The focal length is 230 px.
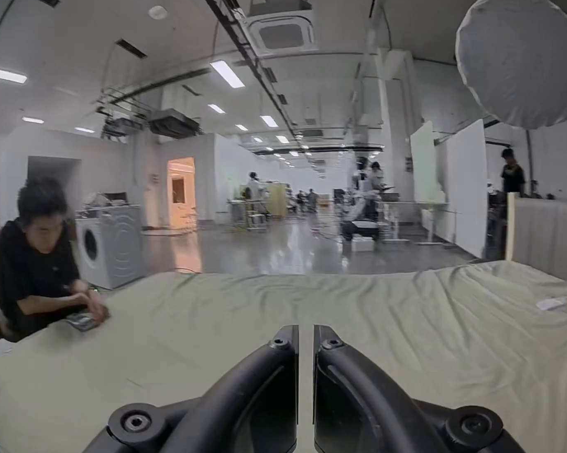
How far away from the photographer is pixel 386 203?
4.027 metres

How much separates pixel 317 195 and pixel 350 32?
4.774 m

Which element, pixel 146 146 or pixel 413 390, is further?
pixel 146 146

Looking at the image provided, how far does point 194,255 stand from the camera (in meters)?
3.883

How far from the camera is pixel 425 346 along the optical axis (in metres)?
0.448

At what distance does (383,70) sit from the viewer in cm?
381.5

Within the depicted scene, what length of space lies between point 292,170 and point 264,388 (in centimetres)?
776.9

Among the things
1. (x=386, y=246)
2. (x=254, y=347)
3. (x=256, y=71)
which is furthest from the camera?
(x=256, y=71)

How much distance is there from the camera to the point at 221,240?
5.039 m

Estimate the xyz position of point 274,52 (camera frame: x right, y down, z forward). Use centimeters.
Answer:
(-21.0, -284.0, 315.6)

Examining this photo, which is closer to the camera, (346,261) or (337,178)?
(346,261)

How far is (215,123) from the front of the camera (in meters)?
7.308

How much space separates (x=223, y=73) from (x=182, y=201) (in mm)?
4502

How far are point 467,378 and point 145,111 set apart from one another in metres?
8.525

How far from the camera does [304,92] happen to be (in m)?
6.908

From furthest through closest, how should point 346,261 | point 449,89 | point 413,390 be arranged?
1. point 449,89
2. point 346,261
3. point 413,390

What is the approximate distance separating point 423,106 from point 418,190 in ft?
12.101

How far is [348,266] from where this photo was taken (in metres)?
2.774

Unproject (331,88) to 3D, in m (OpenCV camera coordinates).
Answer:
(1.460, -4.413, 6.540)

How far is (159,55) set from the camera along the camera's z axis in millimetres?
4227

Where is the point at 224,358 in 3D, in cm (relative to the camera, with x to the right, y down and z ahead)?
(-14.4, 30.8, 48.6)

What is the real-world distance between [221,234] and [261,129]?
4.144m

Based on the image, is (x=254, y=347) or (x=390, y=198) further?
(x=390, y=198)
